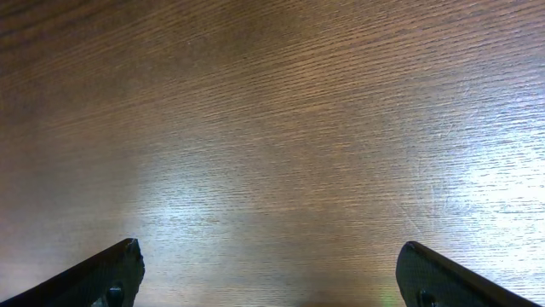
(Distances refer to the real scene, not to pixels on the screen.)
The point at (248, 212) from the point at (356, 102), distance? Tell me briefly.
Answer:
Straight line: 0.125m.
What depth does the camera see the point at (497, 260) at? Tell me briefly.
Answer:
Depth: 0.189m.
Judging by depth only, is the point at (58, 57) nearer to the viewer than the point at (17, 188)? (Y/N)
Answer:
Y
Tell me the distance from the camera to the point at (356, 102). Tell me briefly.
Answer:
It's roughly 0.176m from the lens.
